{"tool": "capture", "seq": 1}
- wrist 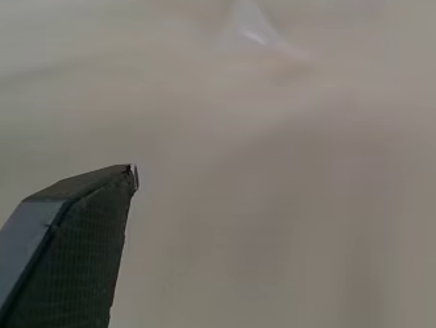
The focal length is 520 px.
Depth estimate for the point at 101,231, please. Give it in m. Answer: 0.089m
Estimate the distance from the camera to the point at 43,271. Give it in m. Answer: 0.068m
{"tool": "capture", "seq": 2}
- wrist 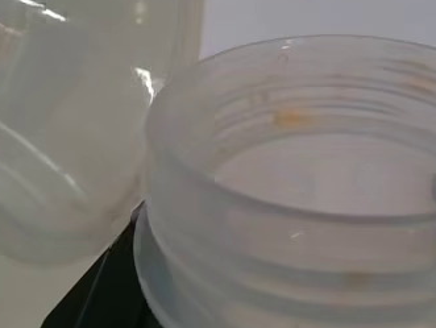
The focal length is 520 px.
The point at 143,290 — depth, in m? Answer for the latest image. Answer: 0.069m
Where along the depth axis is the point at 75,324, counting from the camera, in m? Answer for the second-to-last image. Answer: 0.078m
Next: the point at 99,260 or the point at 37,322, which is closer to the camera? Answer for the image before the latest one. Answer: the point at 37,322
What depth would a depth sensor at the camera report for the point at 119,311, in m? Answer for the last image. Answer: 0.068m
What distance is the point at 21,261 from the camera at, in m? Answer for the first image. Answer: 0.067m
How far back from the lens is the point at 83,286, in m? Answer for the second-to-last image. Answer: 0.080m
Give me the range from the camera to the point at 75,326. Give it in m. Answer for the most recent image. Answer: 0.068m
